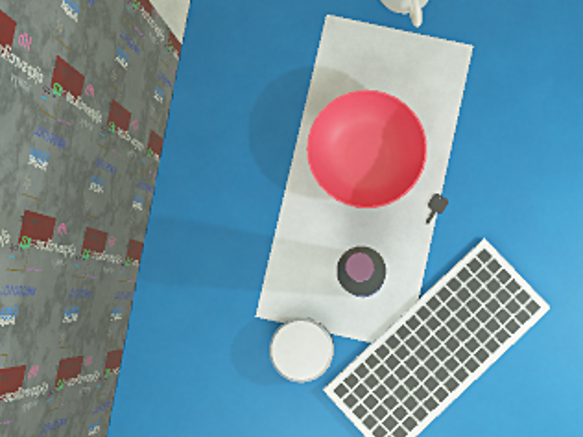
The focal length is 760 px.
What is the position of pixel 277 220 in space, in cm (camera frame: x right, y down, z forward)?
(-1.8, 0.3, 106.1)

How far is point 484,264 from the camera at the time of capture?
3.309ft

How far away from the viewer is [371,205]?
1.009 metres

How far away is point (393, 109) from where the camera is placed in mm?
1032

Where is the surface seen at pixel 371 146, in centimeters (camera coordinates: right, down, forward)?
(11.2, -10.1, 105.4)

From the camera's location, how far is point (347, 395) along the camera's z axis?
3.309 ft

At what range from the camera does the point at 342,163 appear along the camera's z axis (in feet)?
3.464

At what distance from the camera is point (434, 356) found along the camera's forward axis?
3.286 ft

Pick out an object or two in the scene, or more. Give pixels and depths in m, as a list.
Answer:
- bowl [366, 148]: 1.055 m
- can [301, 349]: 1.002 m
- bottle [360, 271]: 0.810 m

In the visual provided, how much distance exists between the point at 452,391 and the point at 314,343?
0.197 metres

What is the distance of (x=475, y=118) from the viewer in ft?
3.436

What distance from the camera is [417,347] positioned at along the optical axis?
1006 millimetres

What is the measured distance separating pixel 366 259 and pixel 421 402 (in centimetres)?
29.1

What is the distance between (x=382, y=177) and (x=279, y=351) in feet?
0.905
